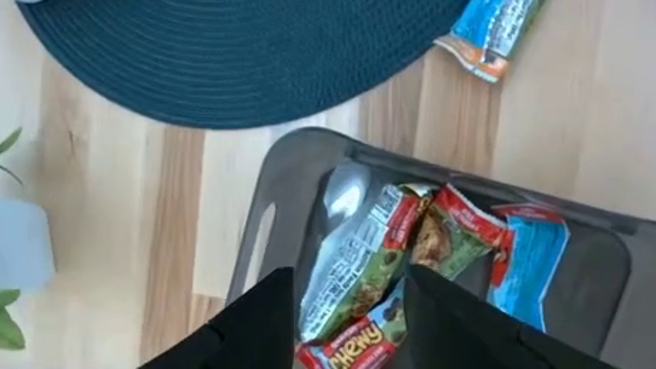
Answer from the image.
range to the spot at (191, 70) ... 297 millimeters.
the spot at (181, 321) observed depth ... 301 millimeters.
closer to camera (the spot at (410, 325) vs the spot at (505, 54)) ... The spot at (410, 325).
